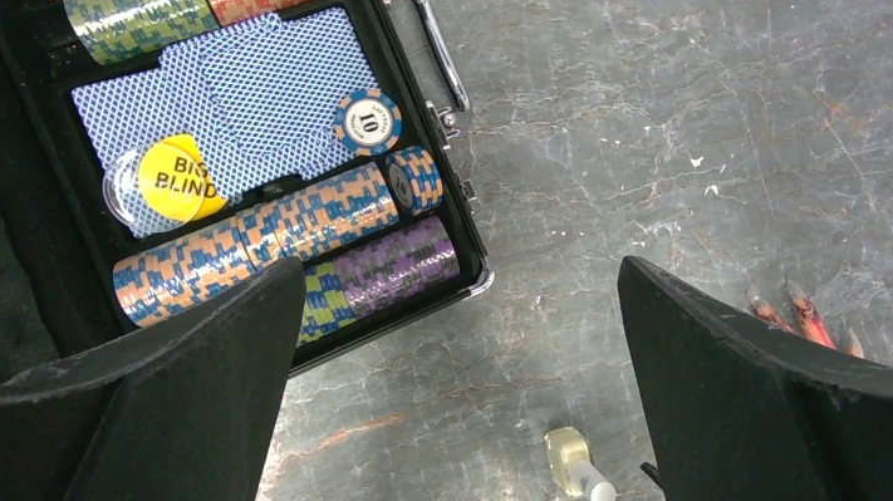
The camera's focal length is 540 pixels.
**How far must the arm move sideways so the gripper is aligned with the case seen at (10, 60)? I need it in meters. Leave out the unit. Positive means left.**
+0.234

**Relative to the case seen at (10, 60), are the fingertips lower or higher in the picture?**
Lower

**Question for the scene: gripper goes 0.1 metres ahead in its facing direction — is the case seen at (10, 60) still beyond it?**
Yes

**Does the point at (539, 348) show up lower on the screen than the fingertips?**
Yes

